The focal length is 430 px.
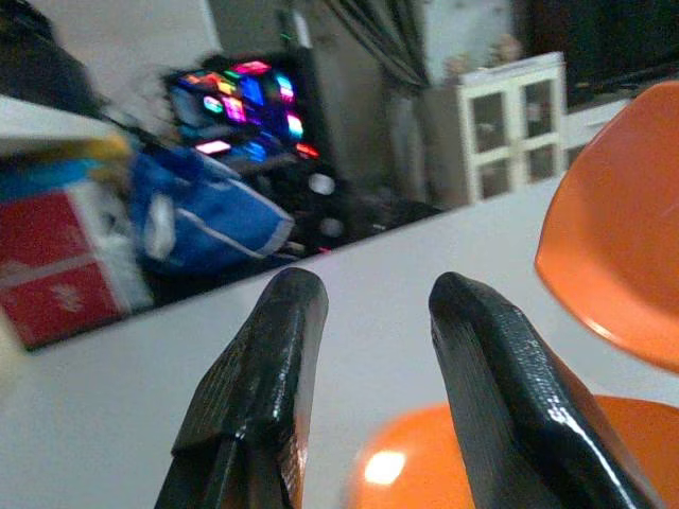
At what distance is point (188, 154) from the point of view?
0.770m

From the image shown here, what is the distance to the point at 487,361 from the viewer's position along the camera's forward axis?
67 millimetres

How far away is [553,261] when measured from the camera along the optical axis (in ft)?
0.969

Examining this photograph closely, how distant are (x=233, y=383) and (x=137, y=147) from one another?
2.652ft

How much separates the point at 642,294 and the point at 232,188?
2.242 feet

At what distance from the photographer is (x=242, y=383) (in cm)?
6.2

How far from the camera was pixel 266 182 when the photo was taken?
101.3 cm

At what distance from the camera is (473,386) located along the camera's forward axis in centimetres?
7.4

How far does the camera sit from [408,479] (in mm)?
255

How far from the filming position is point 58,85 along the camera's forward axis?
2.687 feet

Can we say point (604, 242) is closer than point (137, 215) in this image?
Yes

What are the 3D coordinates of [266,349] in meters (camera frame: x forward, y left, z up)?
(0.067, 0.012, -0.015)

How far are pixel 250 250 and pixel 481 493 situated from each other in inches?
29.20

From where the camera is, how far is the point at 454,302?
84 millimetres

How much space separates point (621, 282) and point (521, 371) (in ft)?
0.887

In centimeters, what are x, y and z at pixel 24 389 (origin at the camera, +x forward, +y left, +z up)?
(51.5, 38.3, -16.5)

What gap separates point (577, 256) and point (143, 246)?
0.633 metres

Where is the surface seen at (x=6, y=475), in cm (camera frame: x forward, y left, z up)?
(37.1, 29.0, -19.3)

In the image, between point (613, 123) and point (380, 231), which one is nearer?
point (613, 123)

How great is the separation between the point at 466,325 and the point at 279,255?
2.459 feet

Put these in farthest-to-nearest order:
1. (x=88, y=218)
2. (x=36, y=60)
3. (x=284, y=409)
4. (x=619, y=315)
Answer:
(x=36, y=60) > (x=88, y=218) > (x=619, y=315) > (x=284, y=409)

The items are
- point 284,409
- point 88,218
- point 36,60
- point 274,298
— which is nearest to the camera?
point 284,409
